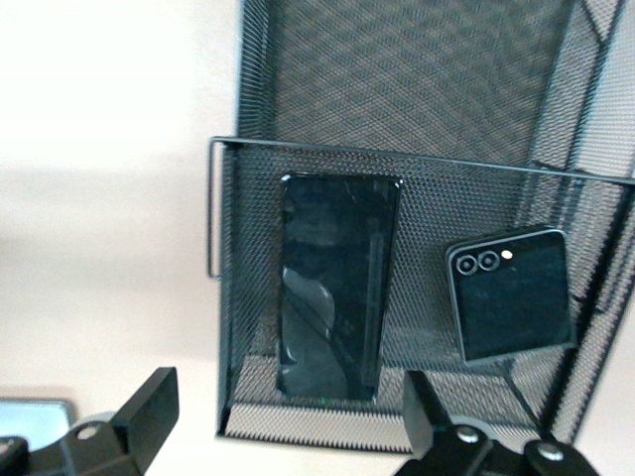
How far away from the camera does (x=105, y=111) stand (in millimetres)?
342

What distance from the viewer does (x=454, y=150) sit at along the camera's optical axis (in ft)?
1.149

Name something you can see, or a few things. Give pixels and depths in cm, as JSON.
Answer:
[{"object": "long black phone", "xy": [336, 288], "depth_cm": 25.2}, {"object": "squarish black phone", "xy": [515, 294], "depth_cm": 23.9}]

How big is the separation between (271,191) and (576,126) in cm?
24.0

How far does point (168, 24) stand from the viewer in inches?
12.65

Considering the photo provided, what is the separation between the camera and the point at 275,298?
0.903ft

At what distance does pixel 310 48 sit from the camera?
0.325m

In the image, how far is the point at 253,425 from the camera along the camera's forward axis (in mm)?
265

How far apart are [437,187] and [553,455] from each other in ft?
0.683

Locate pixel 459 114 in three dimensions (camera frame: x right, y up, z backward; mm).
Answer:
(125, 112, -341)

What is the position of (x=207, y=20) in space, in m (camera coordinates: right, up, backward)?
(-0.094, 0.185, -0.320)

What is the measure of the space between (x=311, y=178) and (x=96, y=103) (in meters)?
0.239

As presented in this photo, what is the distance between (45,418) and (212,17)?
46.7 centimetres

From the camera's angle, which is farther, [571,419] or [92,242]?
[92,242]

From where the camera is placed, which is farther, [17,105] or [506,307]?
[17,105]

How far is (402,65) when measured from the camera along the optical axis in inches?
12.97

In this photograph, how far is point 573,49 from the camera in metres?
0.309

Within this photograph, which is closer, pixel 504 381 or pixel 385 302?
pixel 385 302
